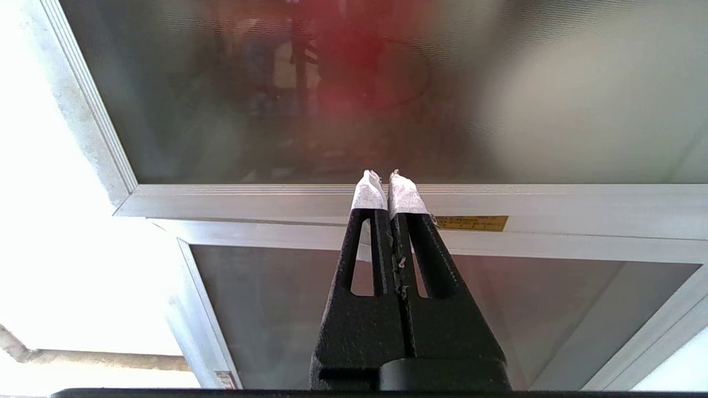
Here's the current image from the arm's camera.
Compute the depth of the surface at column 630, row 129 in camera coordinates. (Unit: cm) 29.0
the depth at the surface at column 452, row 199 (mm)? 317
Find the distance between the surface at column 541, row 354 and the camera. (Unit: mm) 480
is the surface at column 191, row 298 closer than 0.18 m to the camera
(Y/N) N.
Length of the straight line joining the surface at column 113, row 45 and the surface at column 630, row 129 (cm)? 42.0
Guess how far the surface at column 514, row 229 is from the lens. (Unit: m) 0.326
